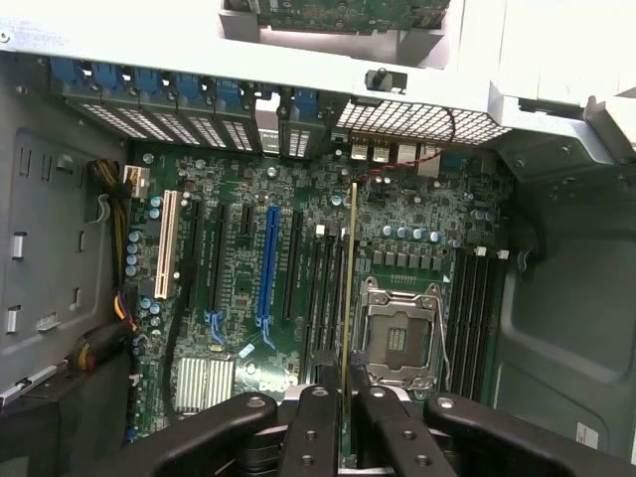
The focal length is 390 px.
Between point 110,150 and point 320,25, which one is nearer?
point 110,150

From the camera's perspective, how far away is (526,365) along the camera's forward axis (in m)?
0.31

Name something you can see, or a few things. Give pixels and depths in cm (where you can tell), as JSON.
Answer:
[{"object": "processor socket", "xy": [397, 339], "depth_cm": 33.6}, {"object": "ram", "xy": [348, 288]}]

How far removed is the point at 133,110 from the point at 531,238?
30.5 centimetres

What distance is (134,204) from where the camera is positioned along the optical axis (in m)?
0.32

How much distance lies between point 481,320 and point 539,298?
53 mm

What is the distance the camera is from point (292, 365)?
1.088 feet

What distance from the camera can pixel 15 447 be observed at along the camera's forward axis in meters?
0.19

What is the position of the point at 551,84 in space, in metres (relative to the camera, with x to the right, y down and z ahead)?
(0.124, -0.084, 0.204)

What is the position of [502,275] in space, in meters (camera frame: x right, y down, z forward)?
(0.163, 0.029, 0.343)

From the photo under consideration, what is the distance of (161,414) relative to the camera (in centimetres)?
32.4

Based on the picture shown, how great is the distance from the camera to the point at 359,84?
0.18 m

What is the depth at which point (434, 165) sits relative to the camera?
307mm

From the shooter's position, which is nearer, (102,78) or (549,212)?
(102,78)

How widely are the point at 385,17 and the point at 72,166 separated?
24.6cm

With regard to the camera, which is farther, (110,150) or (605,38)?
(605,38)

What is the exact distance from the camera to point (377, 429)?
89 millimetres

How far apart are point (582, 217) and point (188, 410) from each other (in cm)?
33.0
